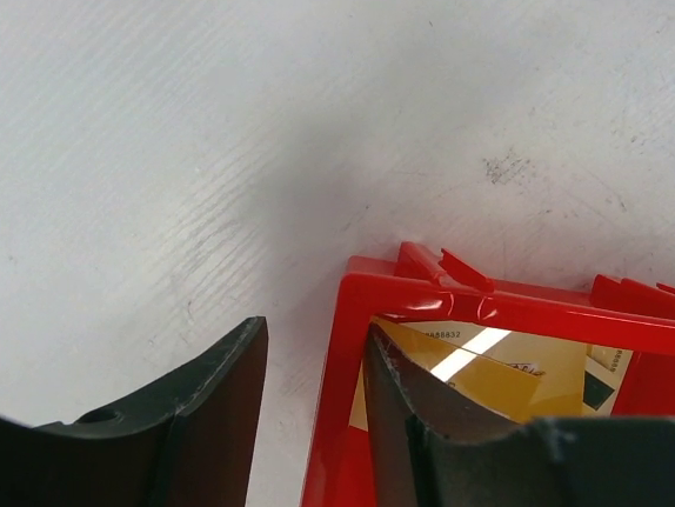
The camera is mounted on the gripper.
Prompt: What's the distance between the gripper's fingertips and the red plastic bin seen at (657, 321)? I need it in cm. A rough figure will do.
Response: 10 centimeters.

